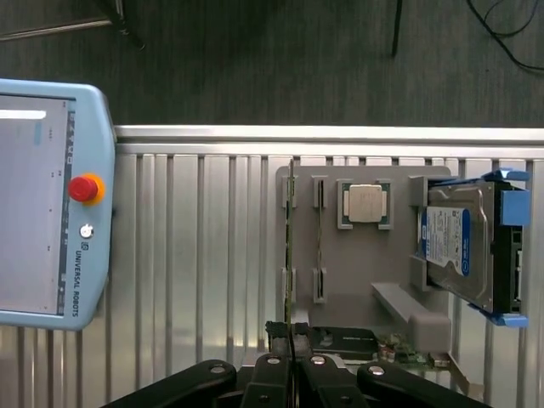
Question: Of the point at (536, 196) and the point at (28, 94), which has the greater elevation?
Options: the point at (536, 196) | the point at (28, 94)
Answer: the point at (28, 94)

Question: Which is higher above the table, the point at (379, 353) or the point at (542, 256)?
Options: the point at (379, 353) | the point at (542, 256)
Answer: the point at (379, 353)

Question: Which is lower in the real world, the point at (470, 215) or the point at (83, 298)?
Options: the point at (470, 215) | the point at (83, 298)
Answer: the point at (83, 298)

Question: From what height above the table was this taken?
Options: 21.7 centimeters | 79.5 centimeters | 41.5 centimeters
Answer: 41.5 centimeters

